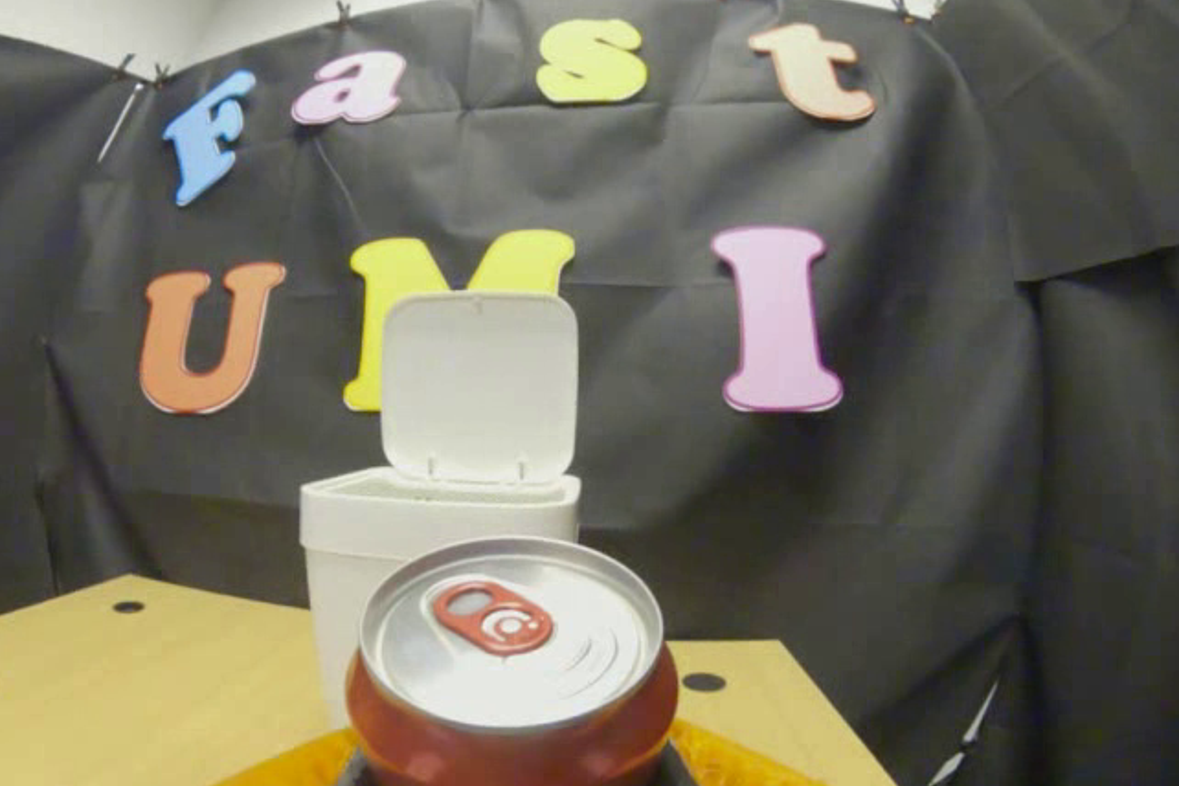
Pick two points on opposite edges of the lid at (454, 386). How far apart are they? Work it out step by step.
Actual size: about 19.0 cm
Endpoints: (381, 386), (575, 386)
Size in the image = 575 - 381 = 194 px
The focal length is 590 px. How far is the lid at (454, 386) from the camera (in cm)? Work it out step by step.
Distance = focal length * actual size / size in the image = 590 * 19.0 / 194 = 57.8 cm
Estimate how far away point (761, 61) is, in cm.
70.0
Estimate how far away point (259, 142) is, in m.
0.883
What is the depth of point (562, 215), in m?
0.805
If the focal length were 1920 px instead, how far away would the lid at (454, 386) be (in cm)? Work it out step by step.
Distance = focal length * actual size / size in the image = 1920 * 19.0 / 194 = 188.0 cm
